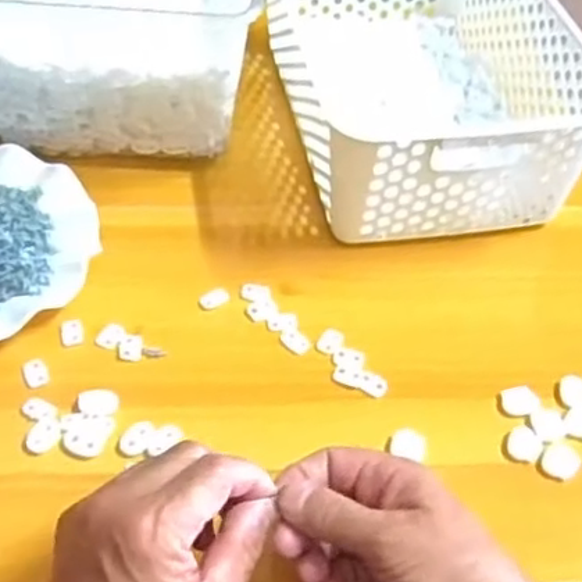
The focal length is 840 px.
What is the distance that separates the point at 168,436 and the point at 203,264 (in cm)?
14.3

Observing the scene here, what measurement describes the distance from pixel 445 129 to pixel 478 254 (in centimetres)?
12.8

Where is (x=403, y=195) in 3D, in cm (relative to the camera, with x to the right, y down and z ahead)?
(7.6, -6.4, 56.5)

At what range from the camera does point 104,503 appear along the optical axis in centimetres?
35.8

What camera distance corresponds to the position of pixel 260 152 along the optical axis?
2.209 ft

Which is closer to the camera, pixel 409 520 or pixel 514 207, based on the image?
pixel 409 520

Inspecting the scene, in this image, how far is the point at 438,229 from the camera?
1.969 ft

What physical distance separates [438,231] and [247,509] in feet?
0.939

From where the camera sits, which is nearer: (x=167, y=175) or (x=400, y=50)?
(x=167, y=175)

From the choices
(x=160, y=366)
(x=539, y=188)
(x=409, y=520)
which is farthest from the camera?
(x=539, y=188)

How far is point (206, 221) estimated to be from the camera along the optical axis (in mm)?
618

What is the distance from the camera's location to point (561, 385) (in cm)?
53.0

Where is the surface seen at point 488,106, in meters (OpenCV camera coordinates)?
(0.163, -0.152, 0.694)

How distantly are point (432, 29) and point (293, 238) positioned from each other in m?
0.282

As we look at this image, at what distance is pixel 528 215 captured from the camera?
61.0cm

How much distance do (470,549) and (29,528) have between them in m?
0.237

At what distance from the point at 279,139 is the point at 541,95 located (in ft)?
0.678

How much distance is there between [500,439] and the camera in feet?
1.662

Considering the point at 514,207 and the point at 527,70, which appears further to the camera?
the point at 527,70

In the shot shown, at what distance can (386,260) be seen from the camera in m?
0.602

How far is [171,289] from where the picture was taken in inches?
22.44

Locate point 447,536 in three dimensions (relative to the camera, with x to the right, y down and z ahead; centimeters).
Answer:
(7.1, 11.2, 37.6)

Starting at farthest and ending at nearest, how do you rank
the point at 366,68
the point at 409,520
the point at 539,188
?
the point at 366,68
the point at 539,188
the point at 409,520
